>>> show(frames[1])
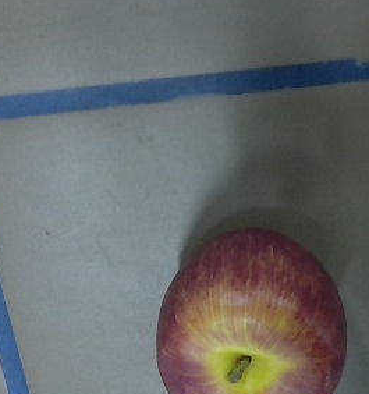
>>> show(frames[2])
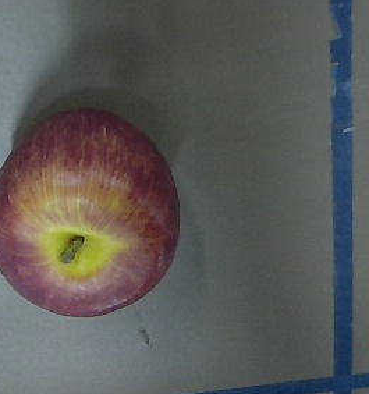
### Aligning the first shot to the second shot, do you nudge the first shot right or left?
left

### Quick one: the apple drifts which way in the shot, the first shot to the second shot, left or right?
left

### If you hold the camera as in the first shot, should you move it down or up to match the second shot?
down

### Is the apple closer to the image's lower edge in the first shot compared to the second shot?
yes

